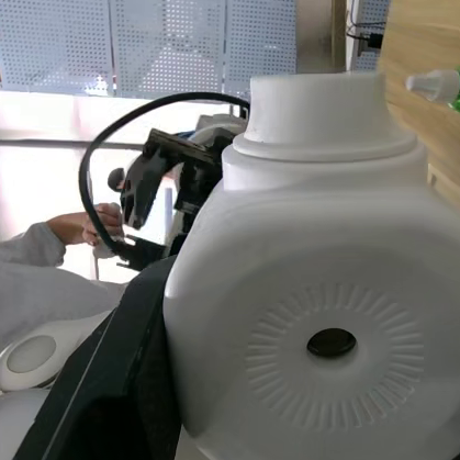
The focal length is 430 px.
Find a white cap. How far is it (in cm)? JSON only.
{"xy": [440, 86], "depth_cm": 36.5}
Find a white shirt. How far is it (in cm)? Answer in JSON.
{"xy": [23, 259], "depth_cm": 93.2}
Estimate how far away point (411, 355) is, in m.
0.071
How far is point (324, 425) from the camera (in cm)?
7.6
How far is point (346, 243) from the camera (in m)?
0.063
